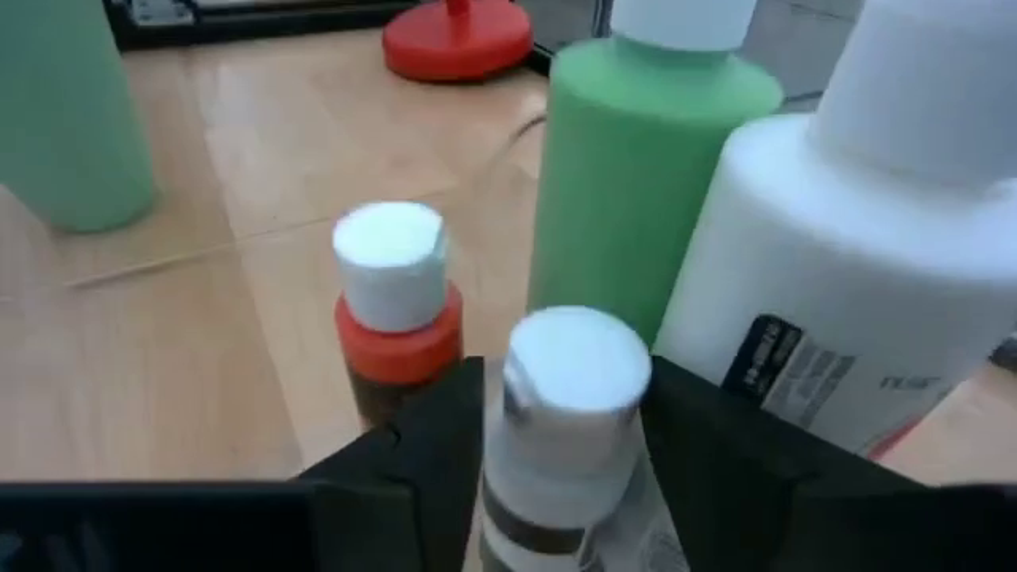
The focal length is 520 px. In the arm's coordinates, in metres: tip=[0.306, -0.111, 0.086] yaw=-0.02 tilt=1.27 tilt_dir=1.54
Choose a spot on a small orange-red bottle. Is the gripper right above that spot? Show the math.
Small orange-red bottle: pixel (394, 310)
Where the gripper would land: (561, 376)
Offset right in the image ≈ -0.036 m
Offset up in the image ≈ 0.012 m
Image right, in the arm's axes = (cos(yaw), sin(yaw)) = (cos(-0.02), sin(-0.02)) = (1.000, -0.020)
Image up, in the arm's axes = (-sin(yaw), cos(yaw)) = (0.020, 1.000)
Move = offset right × image right + offset up × image up = -0.036 × (1.000, -0.020) + 0.012 × (0.020, 1.000) = (-0.036, 0.013) m
Target = tip + move = (0.306, -0.111) + (-0.036, 0.013) = (0.270, -0.098) m
Length of the move = √((-0.036)² + 0.013²) = 0.038 m
Lined up (within 0.02 m)? 0.038 ≥ 0.02, so no
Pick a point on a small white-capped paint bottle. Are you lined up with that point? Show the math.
Small white-capped paint bottle: pixel (574, 382)
Where the gripper would land: (561, 376)
Offset right in the image ≈ 0.000 m
Offset up in the image ≈ -0.012 m
Image right, in the arm's axes = (cos(yaw), sin(yaw)) = (cos(-0.02), sin(-0.02)) = (1.000, -0.020)
Image up, in the arm's axes = (-sin(yaw), cos(yaw)) = (0.020, 1.000)
Move = offset right × image right + offset up × image up = 0.000 × (1.000, -0.020) + (-0.012) × (0.020, 1.000) = (0.000, -0.012) m
Target = tip + move = (0.306, -0.111) + (0.000, -0.012) = (0.306, -0.123) m
Length of the move = √(0.000² + (-0.012)²) = 0.012 m
Lined up (within 0.02 m)? 0.012 < 0.02, so yes
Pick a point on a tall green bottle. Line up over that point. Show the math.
Tall green bottle: pixel (639, 175)
Where the gripper would land: (561, 376)
Offset right in the image ≈ 0.014 m
Offset up in the image ≈ 0.018 m
Image right, in the arm's axes = (cos(yaw), sin(yaw)) = (cos(-0.02), sin(-0.02)) = (1.000, -0.020)
Image up, in the arm's axes = (-sin(yaw), cos(yaw)) = (0.020, 1.000)
Move = offset right × image right + offset up × image up = 0.014 × (1.000, -0.020) + 0.018 × (0.020, 1.000) = (0.014, 0.018) m
Target = tip + move = (0.306, -0.111) + (0.014, 0.018) = (0.320, -0.093) m
Length of the move = √(0.014² + 0.018²) = 0.023 m
Lined up before the move (within 0.02 m)? 0.023 ≥ 0.02, so no
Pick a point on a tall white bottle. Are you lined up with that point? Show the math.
Tall white bottle: pixel (866, 261)
Where the gripper would land: (561, 376)
Offset right in the image ≈ 0.035 m
Offset up in the image ≈ -0.019 m, ignoring height (the point only appears above the landing spot because of the viewpoint)
Image right, in the arm's axes = (cos(yaw), sin(yaw)) = (cos(-0.02), sin(-0.02)) = (1.000, -0.020)
Image up, in the arm's axes = (-sin(yaw), cos(yaw)) = (0.020, 1.000)
Move = offset right × image right + offset up × image up = 0.035 × (1.000, -0.020) + (-0.019) × (0.020, 1.000) = (0.035, -0.020) m
Target = tip + move = (0.306, -0.111) + (0.035, -0.020) = (0.341, -0.131) m
Length of the move = √(0.035² + (-0.020)²) = 0.040 m
Lined up (within 0.02 m)? 0.040 ≥ 0.02, so no
